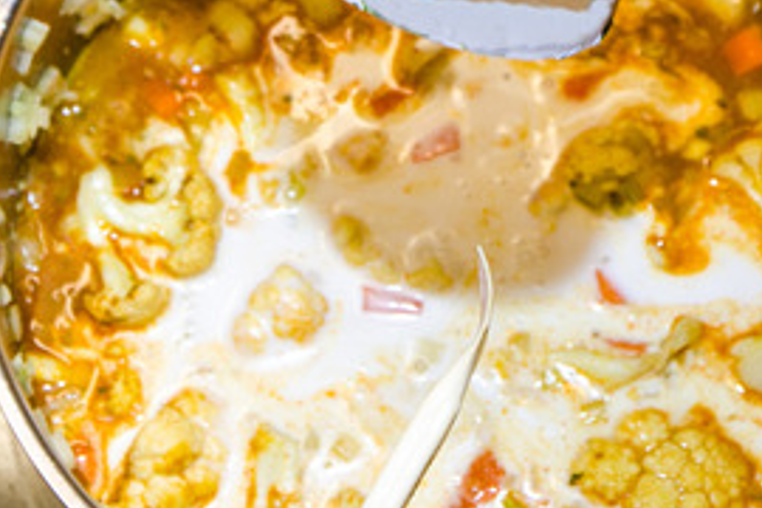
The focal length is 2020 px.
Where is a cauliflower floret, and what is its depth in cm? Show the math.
Pixel: (667, 472)
Endpoints: (577, 455), (752, 486)
Size in pixels = sqrt((752 - 577)**2 + (486 - 455)**2) = 178 px
Actual size ~ 4.8 cm
Distance = focal length * actual size / size in pixels = 2020 * 4.8 / 178 = 54.5 cm
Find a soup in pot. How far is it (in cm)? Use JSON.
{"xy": [348, 283], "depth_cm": 57.7}
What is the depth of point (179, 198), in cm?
57.8
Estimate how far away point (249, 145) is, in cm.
59.2
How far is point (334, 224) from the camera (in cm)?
58.3
